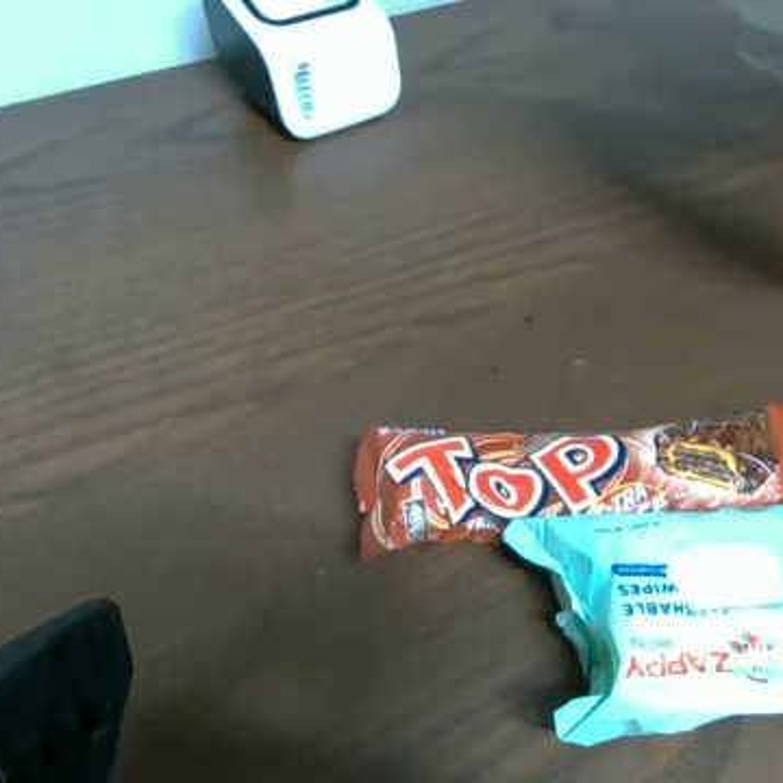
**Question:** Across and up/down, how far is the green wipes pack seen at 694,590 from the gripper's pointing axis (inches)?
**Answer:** 2.8in right and 2.9in down.

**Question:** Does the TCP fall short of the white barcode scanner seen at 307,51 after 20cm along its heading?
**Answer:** Yes.

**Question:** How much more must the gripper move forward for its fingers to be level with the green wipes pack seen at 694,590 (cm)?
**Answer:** 9.2cm.

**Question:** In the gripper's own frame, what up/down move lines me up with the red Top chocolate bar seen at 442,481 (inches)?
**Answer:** 2.8in down.

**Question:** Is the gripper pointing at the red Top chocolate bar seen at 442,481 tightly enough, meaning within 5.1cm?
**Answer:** No.

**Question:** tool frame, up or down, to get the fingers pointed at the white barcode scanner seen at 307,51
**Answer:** Up.

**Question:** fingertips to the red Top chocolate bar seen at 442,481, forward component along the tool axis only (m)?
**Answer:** 0.146m.

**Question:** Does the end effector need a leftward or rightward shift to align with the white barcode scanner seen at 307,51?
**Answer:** Left.

